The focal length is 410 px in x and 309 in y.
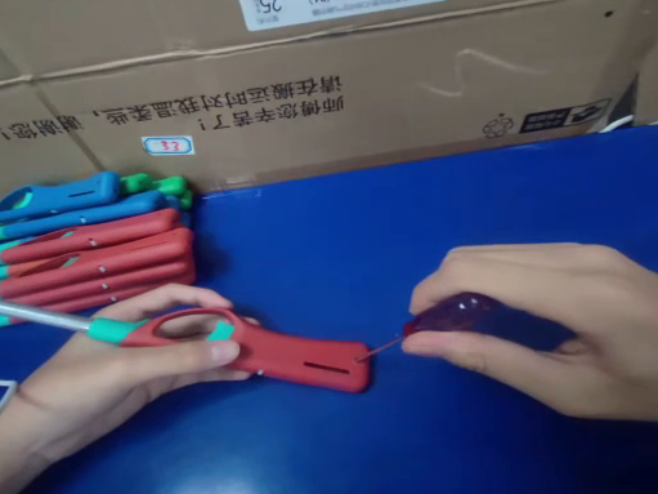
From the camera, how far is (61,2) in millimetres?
237

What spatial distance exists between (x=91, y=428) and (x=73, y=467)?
0.121ft

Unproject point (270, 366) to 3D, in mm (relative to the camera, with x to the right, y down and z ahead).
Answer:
(-33, 86, 235)

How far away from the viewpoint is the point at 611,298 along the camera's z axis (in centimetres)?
12.7

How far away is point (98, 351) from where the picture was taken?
20.9 cm

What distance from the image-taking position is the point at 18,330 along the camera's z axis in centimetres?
30.0

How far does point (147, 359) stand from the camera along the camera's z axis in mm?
205

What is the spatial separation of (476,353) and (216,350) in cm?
12.8

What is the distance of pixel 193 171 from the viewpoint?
389 mm

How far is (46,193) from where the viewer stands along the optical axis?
1.091 ft

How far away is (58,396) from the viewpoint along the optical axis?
0.19 metres

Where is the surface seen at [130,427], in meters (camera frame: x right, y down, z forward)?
(-0.111, 0.132, 0.235)

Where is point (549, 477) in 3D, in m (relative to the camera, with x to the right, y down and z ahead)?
(0.118, 0.164, 0.251)

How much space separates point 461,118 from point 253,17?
8.83 inches

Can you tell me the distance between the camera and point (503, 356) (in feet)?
0.52
